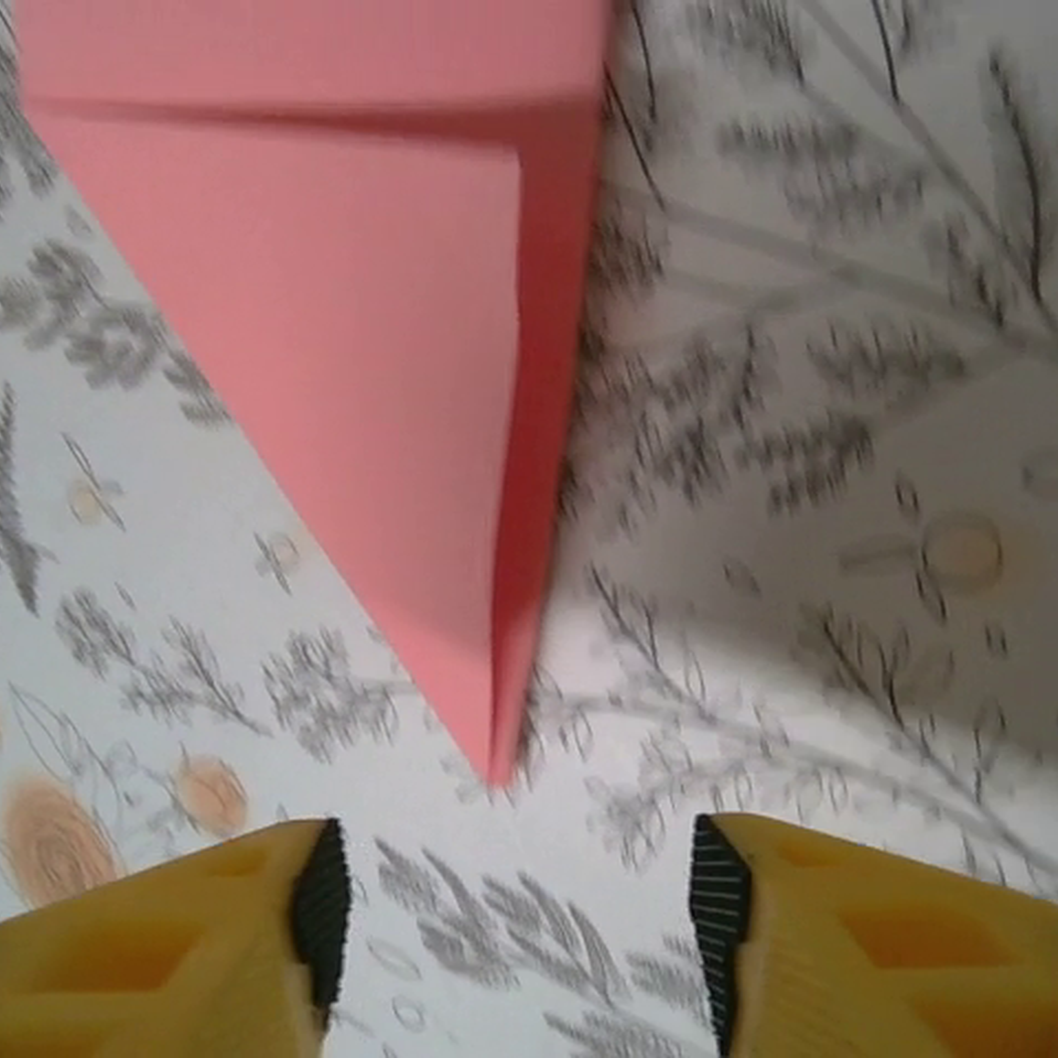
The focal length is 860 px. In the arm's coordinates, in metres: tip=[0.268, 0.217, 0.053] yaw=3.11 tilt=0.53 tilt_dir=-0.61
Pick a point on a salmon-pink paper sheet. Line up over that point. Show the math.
Salmon-pink paper sheet: at (340, 186)
Spot straight below the gripper: (641, 722)
Error right in the picture: about -0.045 m
Error up in the picture: about 0.081 m
Picture right, in the arm's axes = (cos(yaw), sin(yaw)) = (cos(3.11), sin(3.11)) = (-1.000, 0.032)
Picture up, in the arm's axes = (-sin(yaw), cos(yaw)) = (-0.032, -1.000)
Move = error right * picture right + error up * picture up = -0.045 * (-1.000, 0.032) + 0.081 * (-0.032, -1.000) = (0.042, -0.082) m
New position = tip + move = (0.268, 0.217) + (0.042, -0.082) = (0.310, 0.135) m
Length of the move = sqrt(0.042^2 + (-0.082)^2) = 0.092 m
Lined up before the move (within 0.02 m)? 0.092 >= 0.02, so no
